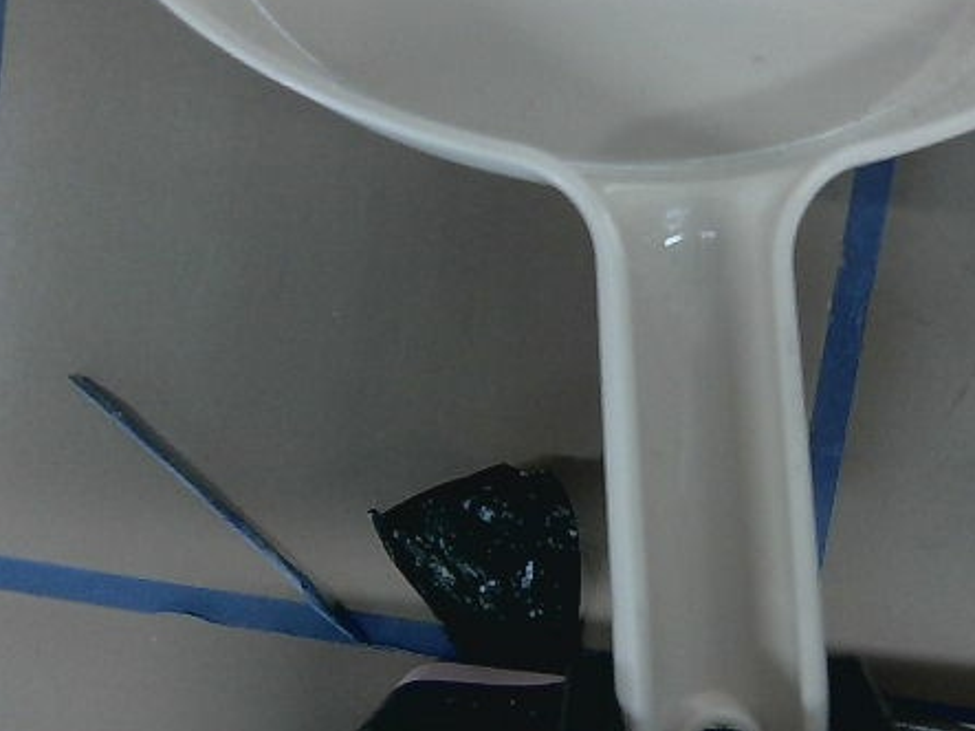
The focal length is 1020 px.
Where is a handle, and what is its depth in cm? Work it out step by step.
Location: (716, 613)
Edges: (608, 538), (813, 529)
Apparent size = √((813 - 608)² + (538 - 529)²) = 205 px
Real size ≈ 2.9 cm
Depth = focal length · real size / apparent size = 1020 · 2.9 / 205 = 14.4 cm
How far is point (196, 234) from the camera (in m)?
0.269
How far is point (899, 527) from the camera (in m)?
0.276
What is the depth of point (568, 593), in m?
0.270
